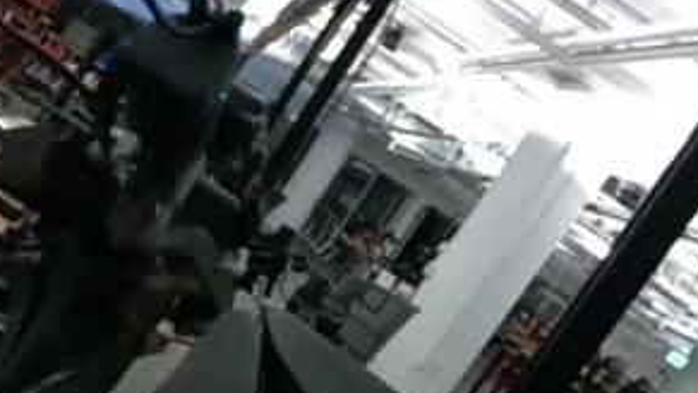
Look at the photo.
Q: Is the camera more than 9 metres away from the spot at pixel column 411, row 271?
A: No.
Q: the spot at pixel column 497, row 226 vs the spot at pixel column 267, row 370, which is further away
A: The spot at pixel column 497, row 226.
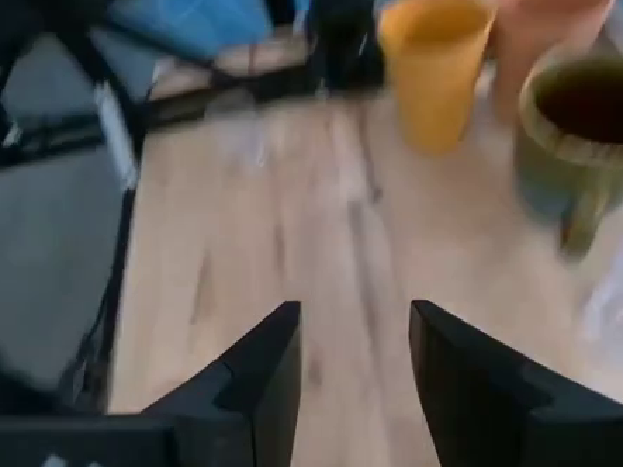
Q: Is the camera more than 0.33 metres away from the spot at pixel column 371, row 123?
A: Yes.
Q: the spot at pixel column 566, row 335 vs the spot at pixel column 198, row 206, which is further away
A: The spot at pixel column 198, row 206.
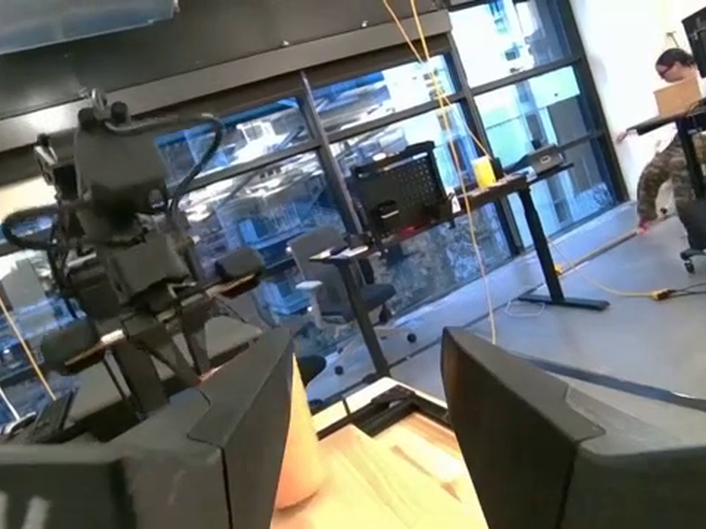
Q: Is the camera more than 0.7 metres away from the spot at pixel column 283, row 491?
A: No.
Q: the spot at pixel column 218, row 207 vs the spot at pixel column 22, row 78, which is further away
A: The spot at pixel column 218, row 207.
